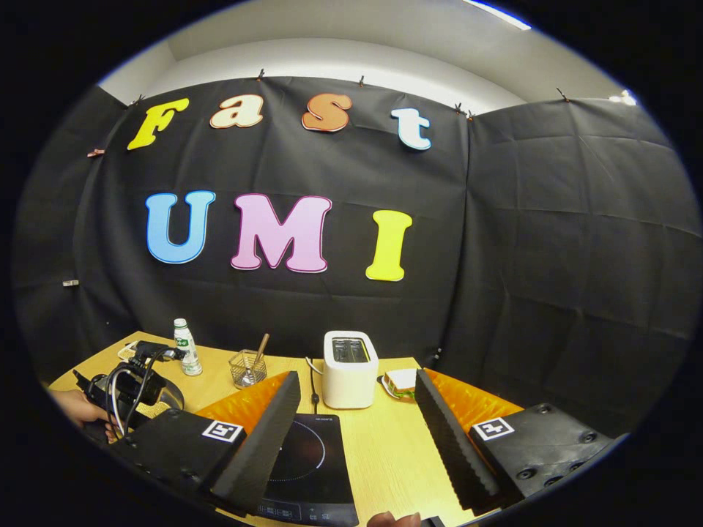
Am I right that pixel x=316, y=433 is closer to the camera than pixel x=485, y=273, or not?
Yes.

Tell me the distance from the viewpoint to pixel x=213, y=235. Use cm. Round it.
80 cm.

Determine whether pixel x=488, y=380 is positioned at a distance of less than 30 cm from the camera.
No.

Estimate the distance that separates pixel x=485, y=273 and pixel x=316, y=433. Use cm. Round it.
92 cm.

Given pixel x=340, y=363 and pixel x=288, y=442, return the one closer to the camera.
Pixel x=288, y=442.

